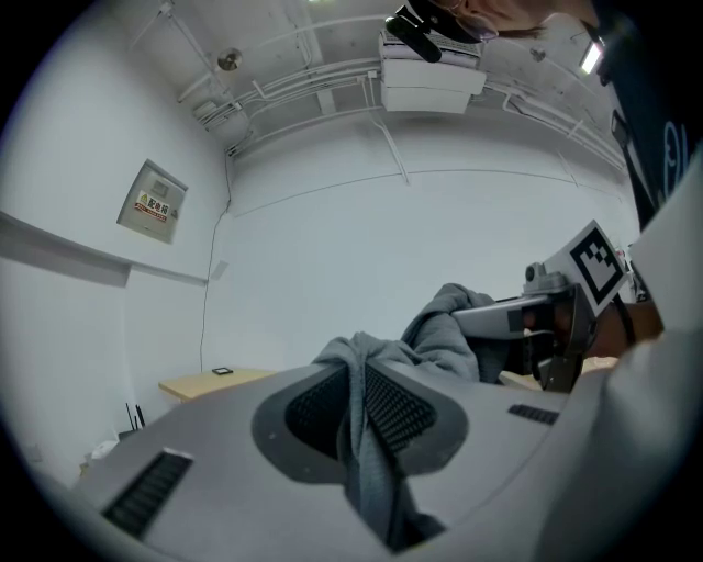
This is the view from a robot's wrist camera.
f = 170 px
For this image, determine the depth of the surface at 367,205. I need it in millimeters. Approximately 1182 millimeters.
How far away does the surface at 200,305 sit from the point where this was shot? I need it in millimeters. Approximately 1099 millimeters.
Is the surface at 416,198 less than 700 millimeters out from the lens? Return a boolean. False
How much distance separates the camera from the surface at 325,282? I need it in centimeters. Approximately 112.2 centimeters.
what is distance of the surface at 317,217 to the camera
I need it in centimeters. Approximately 122.6 centimeters.
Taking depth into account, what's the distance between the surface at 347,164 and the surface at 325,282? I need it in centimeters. Approximately 107.0 centimeters.
